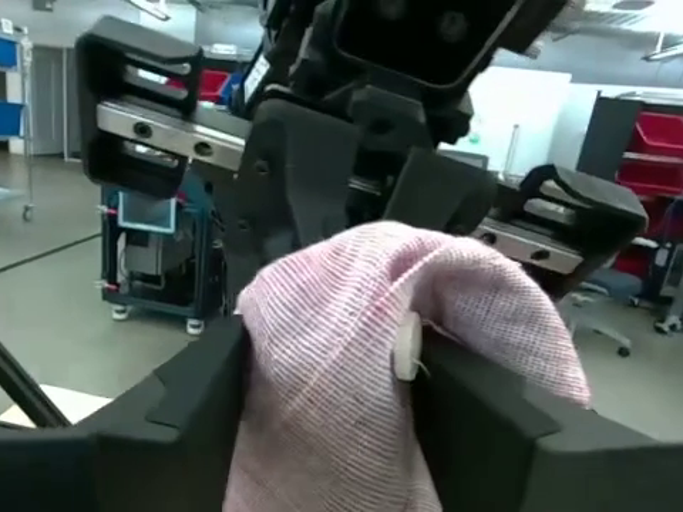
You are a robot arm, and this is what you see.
The cloth seen at (x=394, y=354) sits 26 millimeters from the gripper's fingertips.
